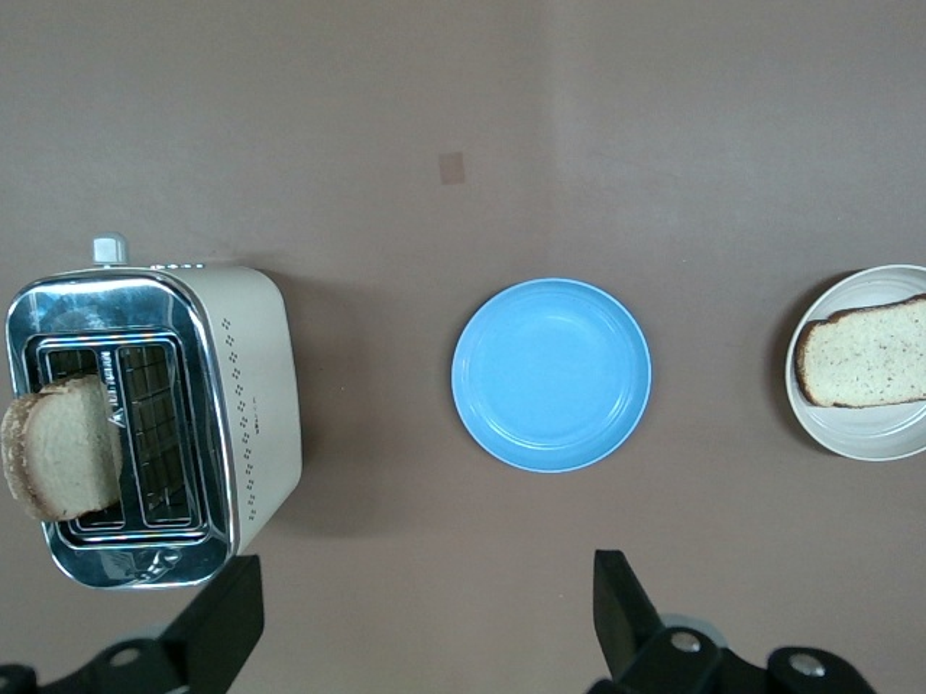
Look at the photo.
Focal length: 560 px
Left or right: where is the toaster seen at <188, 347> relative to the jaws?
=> From what I can see, left.
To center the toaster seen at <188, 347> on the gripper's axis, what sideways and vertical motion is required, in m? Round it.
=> Shift 0.19 m to the left and 0.05 m up.
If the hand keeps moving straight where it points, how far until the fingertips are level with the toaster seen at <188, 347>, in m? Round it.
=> The toaster seen at <188, 347>: 0.24 m.
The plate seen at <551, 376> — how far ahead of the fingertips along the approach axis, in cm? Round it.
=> I'd say 41 cm.
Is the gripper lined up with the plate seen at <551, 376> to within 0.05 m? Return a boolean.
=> false
